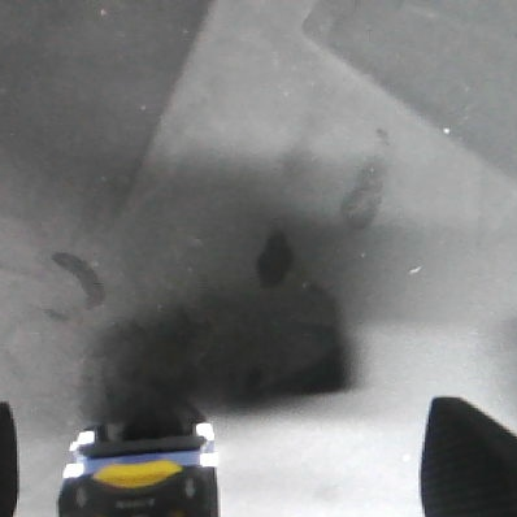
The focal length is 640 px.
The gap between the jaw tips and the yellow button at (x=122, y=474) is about 2 centimetres.
